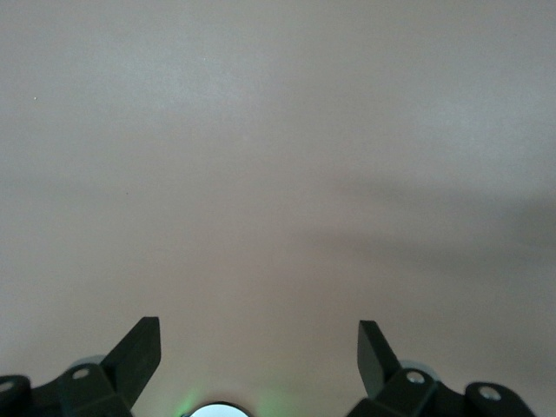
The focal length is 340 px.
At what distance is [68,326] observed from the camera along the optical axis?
0.643 meters

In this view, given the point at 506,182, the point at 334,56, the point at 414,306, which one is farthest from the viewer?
the point at 414,306

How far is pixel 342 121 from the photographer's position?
0.537 m

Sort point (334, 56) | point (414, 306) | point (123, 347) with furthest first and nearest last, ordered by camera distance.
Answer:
point (414, 306)
point (334, 56)
point (123, 347)

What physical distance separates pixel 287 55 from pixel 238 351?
0.532 meters

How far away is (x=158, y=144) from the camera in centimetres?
55.6

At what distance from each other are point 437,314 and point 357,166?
1.019 ft

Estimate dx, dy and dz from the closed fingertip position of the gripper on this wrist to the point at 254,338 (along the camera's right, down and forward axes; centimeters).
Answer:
(-3.8, 17.6, 47.1)

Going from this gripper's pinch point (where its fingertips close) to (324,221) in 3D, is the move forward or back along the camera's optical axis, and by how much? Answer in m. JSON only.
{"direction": "forward", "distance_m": 0.413}

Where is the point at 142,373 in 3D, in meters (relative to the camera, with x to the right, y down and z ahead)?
(-0.055, 0.064, 0.133)

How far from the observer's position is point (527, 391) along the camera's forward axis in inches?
25.18

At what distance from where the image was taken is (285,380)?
0.655 m

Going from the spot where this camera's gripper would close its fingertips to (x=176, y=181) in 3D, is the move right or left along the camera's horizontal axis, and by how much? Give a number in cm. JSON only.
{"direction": "left", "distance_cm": 16.6}

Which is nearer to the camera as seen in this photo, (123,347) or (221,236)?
(123,347)

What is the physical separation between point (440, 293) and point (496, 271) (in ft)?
0.340

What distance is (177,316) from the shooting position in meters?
0.630

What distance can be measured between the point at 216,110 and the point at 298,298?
35.5 cm

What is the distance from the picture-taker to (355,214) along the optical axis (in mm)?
572

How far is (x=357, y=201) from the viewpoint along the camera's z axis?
0.567m

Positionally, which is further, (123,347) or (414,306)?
(414,306)

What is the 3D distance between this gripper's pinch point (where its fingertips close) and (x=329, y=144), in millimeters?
429

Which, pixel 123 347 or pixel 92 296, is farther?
pixel 92 296

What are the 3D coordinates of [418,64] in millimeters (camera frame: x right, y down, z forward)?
(211, -227, 514)

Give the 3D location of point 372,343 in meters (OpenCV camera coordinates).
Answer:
(0.035, 0.050, 0.127)

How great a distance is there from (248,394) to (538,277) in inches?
22.79

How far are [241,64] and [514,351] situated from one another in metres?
0.704

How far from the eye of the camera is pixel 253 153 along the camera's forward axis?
554mm
